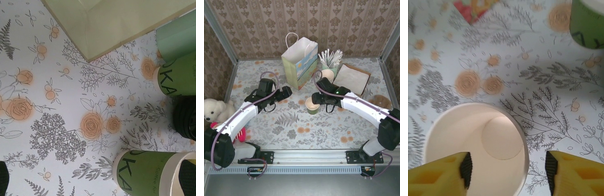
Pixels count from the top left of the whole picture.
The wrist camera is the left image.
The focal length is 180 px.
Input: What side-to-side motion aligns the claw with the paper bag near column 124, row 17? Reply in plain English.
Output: Best guess: 0.034m to the right.
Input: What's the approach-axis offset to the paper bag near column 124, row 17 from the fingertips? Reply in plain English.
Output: Around 0.132m to go.
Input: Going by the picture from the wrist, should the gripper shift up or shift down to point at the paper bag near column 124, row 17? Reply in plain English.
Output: That's a move up.
